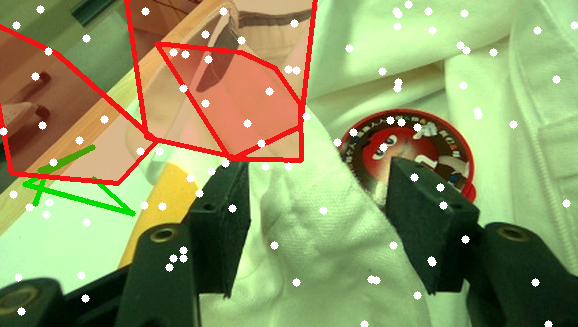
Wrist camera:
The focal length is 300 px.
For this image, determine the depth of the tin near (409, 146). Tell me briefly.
It's about 142 mm away.
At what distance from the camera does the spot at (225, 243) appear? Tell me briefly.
Approximately 72 mm.
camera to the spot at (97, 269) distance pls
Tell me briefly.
243 mm or so.
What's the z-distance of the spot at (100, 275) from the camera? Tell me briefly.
Roughly 239 mm.
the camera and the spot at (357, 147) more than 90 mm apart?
Yes.
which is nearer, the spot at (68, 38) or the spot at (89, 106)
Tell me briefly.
Closer: the spot at (68, 38)
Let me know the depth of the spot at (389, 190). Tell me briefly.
I'd say 99 mm.
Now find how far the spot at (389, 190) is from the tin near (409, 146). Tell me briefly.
~52 mm
